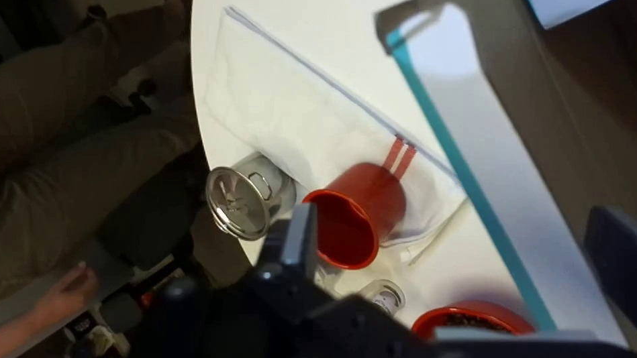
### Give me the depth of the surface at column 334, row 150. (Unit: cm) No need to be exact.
55

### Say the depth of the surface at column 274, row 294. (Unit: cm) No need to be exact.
11

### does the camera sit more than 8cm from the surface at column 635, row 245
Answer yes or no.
Yes.

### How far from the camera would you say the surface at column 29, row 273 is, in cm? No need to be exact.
96

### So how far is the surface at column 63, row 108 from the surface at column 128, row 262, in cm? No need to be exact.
83

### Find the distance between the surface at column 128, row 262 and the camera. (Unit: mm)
1750

